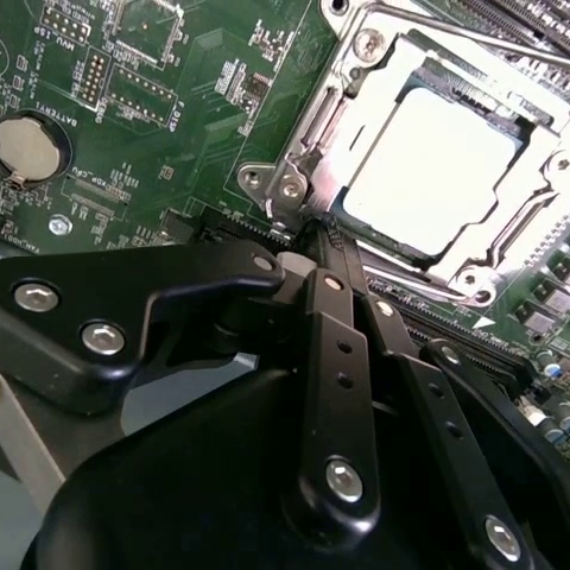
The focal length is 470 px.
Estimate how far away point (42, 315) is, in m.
0.07
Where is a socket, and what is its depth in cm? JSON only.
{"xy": [306, 130], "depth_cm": 14.1}
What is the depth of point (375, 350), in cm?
10.7
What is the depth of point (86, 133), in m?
0.15
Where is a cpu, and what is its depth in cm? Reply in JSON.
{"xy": [430, 173], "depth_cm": 14.4}
